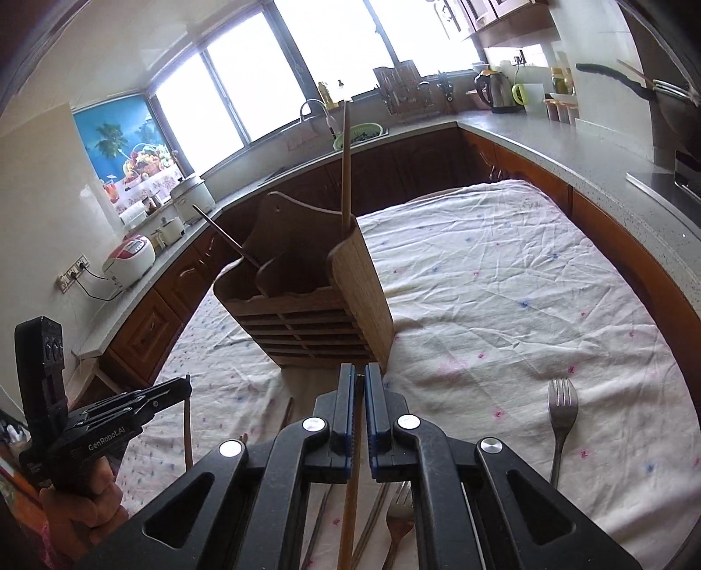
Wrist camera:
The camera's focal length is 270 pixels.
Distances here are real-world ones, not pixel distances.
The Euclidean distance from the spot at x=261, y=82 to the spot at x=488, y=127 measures 1794 millimetres.
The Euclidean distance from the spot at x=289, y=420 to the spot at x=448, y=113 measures 1734 millimetres.
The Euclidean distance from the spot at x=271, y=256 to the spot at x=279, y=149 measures 1847 millimetres.
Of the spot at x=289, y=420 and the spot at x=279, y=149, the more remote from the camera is the spot at x=279, y=149.
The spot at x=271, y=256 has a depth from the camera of 274 millimetres.
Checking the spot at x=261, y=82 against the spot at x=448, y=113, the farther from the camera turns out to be the spot at x=261, y=82.
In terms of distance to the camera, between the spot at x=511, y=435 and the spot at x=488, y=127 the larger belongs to the spot at x=488, y=127.
